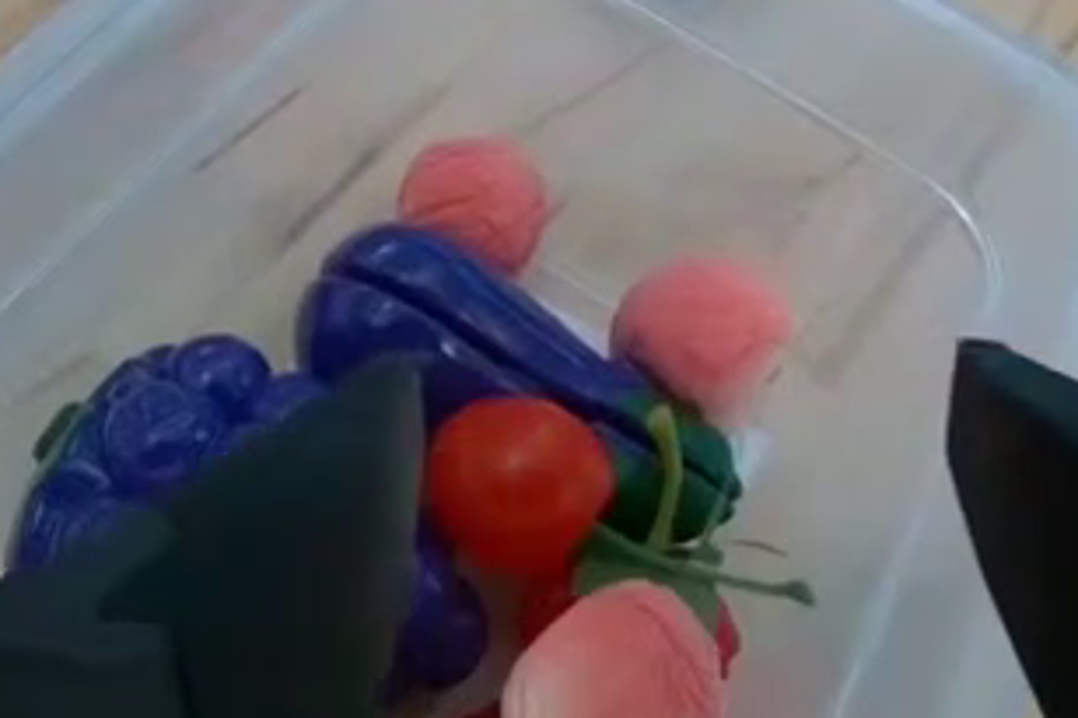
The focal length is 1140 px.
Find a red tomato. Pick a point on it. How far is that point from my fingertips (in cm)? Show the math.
Where the fingertips would meet: at (679, 399), depth ~ 11.0 cm
Red tomato: at (519, 481), depth ~ 15.1 cm
Ahead = object depth - fingertip depth = 15.1 - 11.0 = 4.1 cm
Right of the fingertips ~ -1.7 cm
Down from the fingertips ~ 1.8 cm
Straight-line distance = sqrt(ahead**2 + right**2 + down**2) = sqrt(4.1**2 + (-1.7)**2 + 1.8**2) = 4.8 cm
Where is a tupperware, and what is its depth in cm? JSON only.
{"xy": [785, 117], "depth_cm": 25.2}
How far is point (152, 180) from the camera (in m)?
0.21
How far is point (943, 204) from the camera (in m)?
0.25
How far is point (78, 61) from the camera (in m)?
0.13
